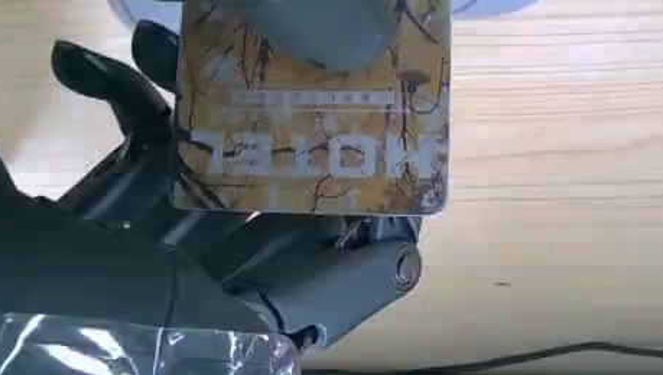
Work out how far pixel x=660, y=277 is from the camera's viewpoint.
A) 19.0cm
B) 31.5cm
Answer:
B)
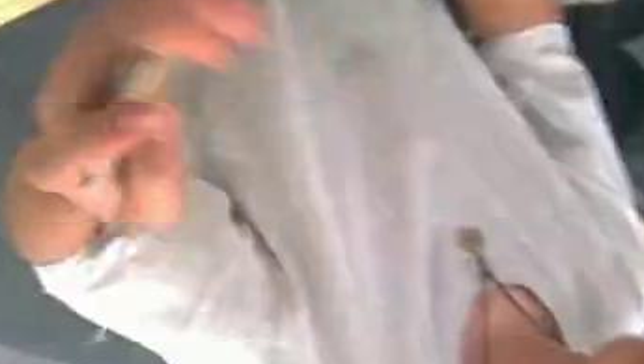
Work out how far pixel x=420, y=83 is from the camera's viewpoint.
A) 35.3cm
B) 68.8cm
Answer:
B)
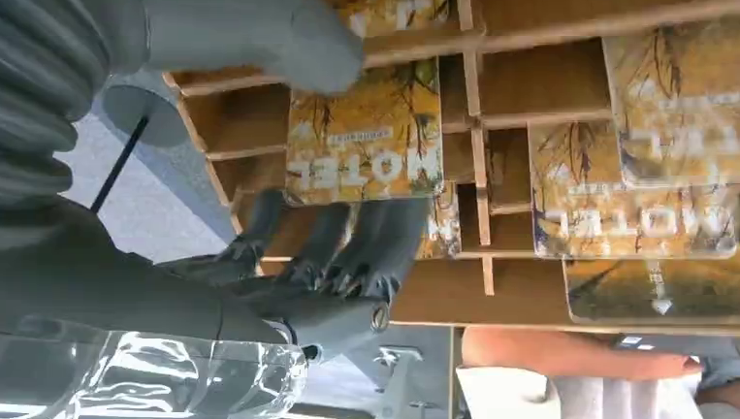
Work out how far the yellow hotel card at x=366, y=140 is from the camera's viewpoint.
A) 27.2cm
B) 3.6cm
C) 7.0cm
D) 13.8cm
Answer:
D)
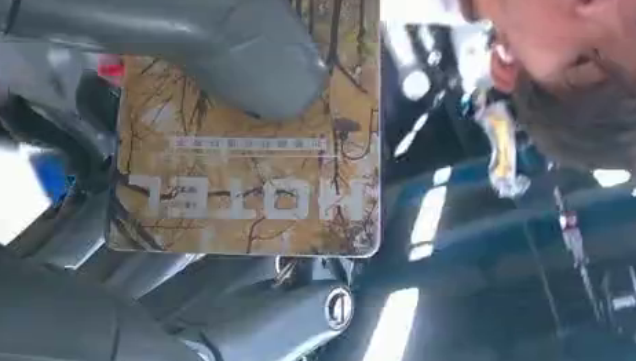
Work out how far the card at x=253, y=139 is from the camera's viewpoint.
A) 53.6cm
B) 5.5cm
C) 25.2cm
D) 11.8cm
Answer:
D)
